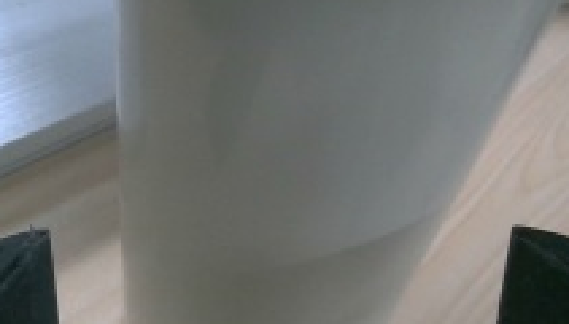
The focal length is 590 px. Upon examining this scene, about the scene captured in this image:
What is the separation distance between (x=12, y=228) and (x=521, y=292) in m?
0.169

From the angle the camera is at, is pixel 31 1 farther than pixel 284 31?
Yes

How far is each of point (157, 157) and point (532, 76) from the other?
12.24 inches

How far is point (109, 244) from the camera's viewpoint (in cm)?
20.1

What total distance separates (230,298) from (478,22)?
0.071 meters

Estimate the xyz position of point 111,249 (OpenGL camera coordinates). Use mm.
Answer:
(-61, -31, -199)

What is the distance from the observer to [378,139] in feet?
0.330

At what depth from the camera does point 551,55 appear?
39.9cm

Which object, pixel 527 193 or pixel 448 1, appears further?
pixel 527 193

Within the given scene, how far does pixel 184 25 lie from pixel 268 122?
0.067ft

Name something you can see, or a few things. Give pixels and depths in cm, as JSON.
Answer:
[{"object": "tumbler", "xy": [297, 144], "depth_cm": 10.0}]

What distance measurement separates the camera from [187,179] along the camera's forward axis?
0.111 metres

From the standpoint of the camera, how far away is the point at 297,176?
0.341 ft

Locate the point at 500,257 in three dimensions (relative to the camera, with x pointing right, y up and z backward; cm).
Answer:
(8.3, -3.8, -23.5)

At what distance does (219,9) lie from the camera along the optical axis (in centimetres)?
9.1

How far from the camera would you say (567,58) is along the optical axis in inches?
15.68

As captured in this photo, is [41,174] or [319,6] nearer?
[319,6]

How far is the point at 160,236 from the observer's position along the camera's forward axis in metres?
0.123
